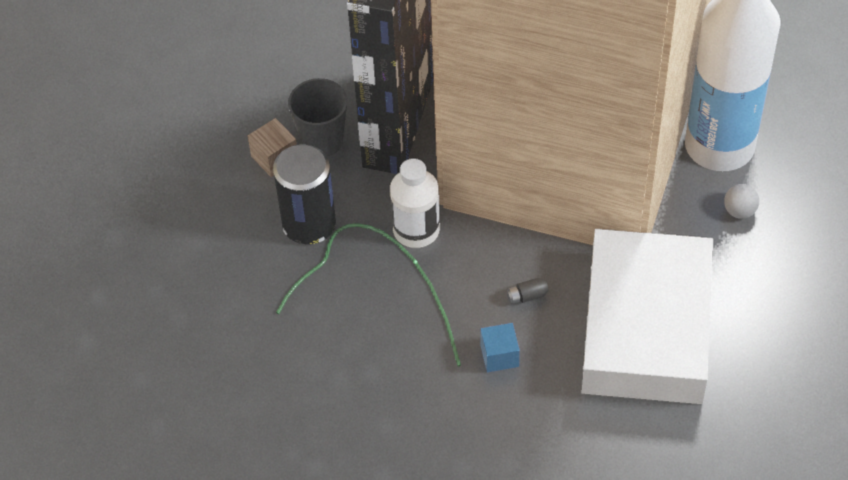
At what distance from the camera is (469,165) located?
219.2 cm

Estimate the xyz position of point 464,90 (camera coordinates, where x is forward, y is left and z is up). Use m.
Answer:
(2.078, -0.045, 0.167)

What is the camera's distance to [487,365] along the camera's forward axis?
2.13m

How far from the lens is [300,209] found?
2190mm

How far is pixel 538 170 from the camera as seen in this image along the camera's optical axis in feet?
7.07

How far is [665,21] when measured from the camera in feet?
6.17

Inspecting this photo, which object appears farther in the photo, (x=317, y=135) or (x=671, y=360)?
(x=317, y=135)

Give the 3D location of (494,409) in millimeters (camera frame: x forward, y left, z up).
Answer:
(2122, -81, -194)

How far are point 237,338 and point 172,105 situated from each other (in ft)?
1.20

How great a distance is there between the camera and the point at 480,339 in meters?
2.16

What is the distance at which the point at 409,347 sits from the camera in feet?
7.12

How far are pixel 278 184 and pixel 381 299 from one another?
185 millimetres

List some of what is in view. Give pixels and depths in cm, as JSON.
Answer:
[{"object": "block", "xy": [269, 144], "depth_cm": 229.0}, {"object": "cup", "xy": [319, 113], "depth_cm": 233.9}]

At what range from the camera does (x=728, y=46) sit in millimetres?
2111

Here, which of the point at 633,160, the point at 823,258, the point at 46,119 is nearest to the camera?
the point at 633,160

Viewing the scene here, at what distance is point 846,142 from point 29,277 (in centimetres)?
102.1

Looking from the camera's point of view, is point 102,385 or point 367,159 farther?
point 367,159

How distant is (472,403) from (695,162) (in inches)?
17.33
